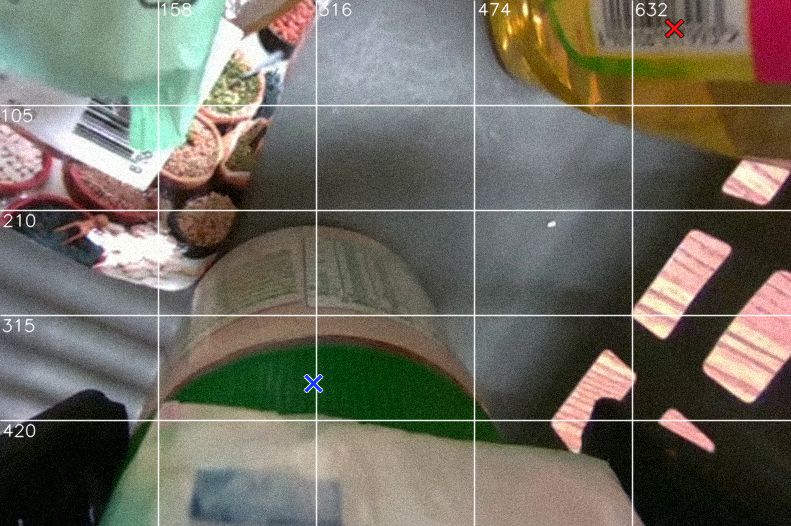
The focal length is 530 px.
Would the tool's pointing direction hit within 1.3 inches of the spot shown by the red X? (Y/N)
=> N
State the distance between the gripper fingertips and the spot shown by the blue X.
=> About 0.8 inches
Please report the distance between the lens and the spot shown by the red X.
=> About 2.7 inches
